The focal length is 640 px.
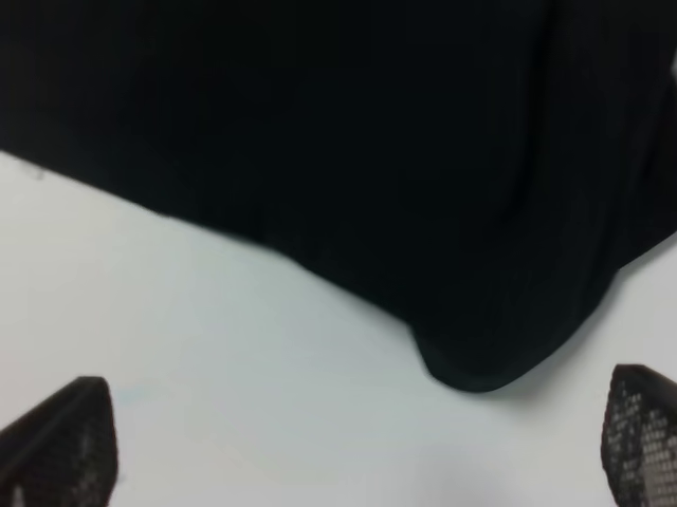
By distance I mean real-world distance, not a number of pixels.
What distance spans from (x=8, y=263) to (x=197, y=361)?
99 millimetres

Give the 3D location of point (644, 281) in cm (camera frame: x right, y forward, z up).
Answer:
(14.8, 31.8, -1.3)

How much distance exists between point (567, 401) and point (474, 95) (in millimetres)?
154

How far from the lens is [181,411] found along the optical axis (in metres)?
0.307

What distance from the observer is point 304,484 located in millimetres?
309

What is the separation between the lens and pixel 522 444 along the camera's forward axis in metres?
0.314

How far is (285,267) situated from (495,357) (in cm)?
10.8

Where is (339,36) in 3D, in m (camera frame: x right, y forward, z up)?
(-0.001, 0.302, 0.102)

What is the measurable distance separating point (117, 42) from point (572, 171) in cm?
21.9

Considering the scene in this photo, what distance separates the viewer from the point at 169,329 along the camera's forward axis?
307mm

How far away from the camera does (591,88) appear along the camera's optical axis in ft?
1.015

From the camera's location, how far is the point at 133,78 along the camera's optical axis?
0.975ft

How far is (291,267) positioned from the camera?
31.0 cm

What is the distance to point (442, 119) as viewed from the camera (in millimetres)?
306

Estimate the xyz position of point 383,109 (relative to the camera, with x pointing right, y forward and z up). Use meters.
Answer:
(0.020, 0.305, 0.069)

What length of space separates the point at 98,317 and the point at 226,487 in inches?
3.97

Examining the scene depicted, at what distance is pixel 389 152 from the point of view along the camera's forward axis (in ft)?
1.000

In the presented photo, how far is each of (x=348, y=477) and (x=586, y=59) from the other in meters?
0.230
